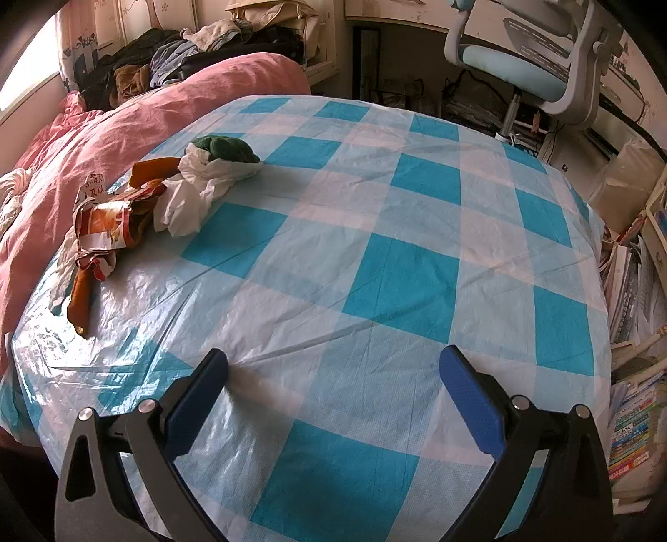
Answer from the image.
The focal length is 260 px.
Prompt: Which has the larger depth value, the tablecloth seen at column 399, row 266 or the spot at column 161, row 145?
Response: the spot at column 161, row 145

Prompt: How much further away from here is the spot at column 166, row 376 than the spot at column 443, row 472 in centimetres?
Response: 2.5 centimeters

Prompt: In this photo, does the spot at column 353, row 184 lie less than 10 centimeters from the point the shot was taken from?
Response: nope

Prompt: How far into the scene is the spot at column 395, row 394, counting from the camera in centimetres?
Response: 10.1 centimeters

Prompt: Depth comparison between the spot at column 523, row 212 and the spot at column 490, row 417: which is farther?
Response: the spot at column 523, row 212

